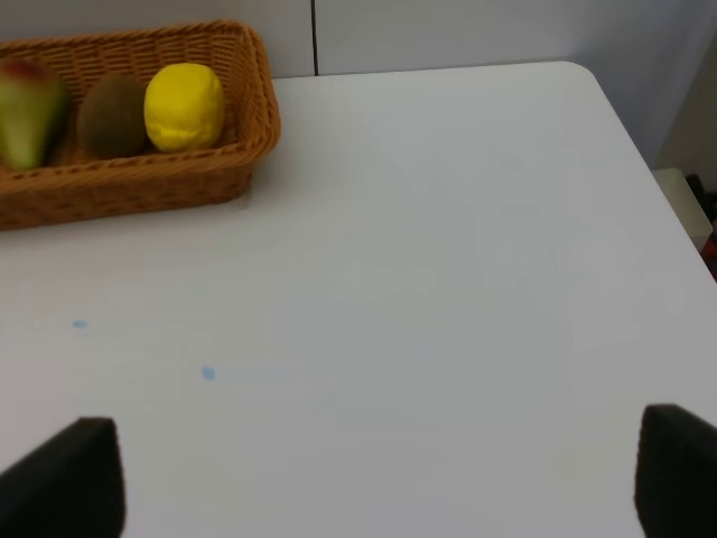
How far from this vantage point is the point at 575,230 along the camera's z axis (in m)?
0.534

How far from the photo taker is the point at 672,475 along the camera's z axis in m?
0.106

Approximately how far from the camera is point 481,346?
0.458 metres

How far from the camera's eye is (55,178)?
46.7 centimetres

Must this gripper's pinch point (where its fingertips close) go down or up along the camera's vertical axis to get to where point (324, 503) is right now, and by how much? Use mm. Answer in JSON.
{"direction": "down", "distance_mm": 100}

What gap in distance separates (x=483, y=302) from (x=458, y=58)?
315 mm

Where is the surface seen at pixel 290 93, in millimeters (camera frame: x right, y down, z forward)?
(-65, -176, 662)

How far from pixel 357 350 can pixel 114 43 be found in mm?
358

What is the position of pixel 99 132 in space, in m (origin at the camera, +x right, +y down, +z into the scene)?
(-0.201, -0.110, 0.531)

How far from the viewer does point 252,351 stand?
0.454 metres

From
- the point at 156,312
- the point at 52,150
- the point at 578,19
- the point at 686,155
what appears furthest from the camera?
the point at 686,155

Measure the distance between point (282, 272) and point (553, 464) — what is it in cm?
22.9

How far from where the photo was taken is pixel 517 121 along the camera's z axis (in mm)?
632

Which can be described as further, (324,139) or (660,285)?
(324,139)

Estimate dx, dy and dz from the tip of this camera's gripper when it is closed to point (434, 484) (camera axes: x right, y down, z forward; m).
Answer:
(0.040, 0.091, 0.273)

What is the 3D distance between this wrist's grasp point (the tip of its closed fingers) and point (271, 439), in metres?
0.305

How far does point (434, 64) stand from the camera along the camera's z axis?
69.0cm

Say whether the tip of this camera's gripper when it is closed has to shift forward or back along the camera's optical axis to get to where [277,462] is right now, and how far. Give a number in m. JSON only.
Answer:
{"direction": "forward", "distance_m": 0.281}

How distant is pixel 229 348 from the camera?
1.498 ft

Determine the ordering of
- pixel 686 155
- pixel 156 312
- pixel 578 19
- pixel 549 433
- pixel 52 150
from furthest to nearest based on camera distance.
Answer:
1. pixel 686 155
2. pixel 578 19
3. pixel 52 150
4. pixel 156 312
5. pixel 549 433

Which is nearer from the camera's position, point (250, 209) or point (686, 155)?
point (250, 209)

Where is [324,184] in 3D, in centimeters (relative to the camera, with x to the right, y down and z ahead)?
(-2.8, -7.6, 57.2)

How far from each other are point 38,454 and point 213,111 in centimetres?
46.9

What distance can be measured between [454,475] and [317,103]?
1.287 ft

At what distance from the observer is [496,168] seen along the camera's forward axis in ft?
1.923

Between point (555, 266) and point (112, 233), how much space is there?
34.1 cm
